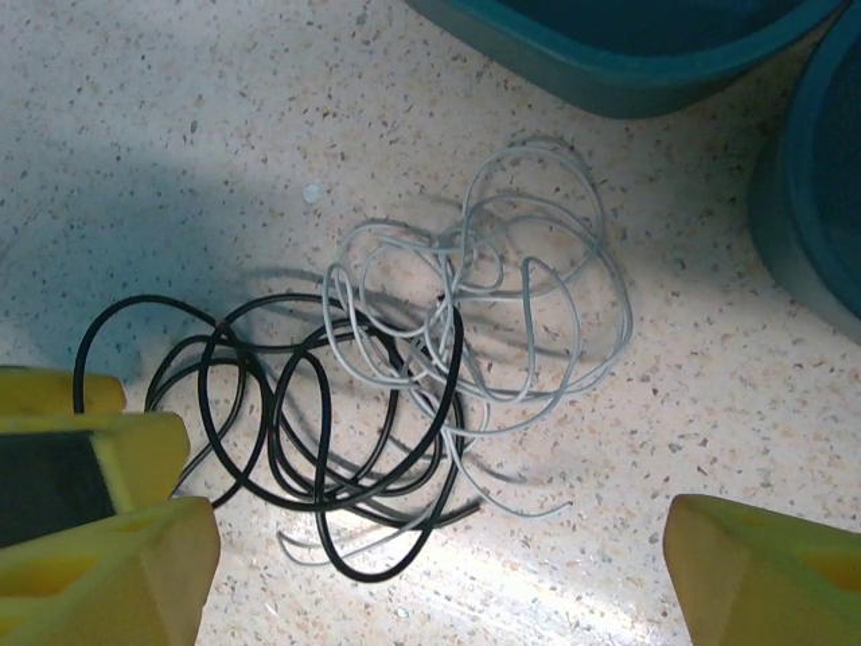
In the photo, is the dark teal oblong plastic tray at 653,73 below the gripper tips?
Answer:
No.
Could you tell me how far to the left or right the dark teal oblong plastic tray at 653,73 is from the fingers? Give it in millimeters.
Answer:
Roughly 50 mm to the right for the dark teal oblong plastic tray at 653,73.
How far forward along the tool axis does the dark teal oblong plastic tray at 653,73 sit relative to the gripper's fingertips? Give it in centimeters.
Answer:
Something like 6.9 cm.
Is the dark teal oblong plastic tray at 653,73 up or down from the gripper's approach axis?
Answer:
In the end effector's frame, the vertical direction toward the dark teal oblong plastic tray at 653,73 is up.
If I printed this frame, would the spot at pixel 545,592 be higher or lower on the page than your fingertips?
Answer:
The spot at pixel 545,592 is lower in the frame.
